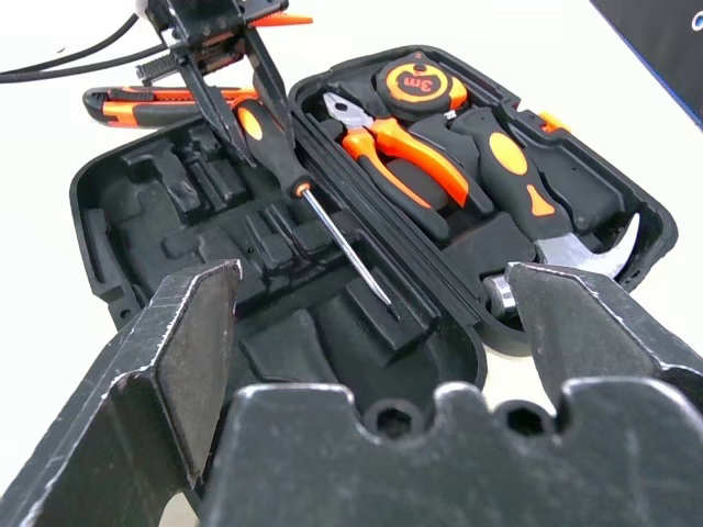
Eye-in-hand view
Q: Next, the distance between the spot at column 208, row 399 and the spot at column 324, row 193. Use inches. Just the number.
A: 7.6
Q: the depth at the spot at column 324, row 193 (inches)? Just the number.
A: 10.1
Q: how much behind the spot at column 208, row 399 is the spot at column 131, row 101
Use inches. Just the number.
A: 9.8
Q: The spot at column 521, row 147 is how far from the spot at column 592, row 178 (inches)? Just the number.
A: 1.8
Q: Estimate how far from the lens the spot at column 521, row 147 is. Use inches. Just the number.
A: 10.9
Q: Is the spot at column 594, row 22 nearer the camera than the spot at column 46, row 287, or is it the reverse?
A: spot at column 46, row 287
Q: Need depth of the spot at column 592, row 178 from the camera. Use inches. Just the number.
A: 10.4
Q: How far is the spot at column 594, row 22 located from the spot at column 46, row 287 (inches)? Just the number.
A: 20.0
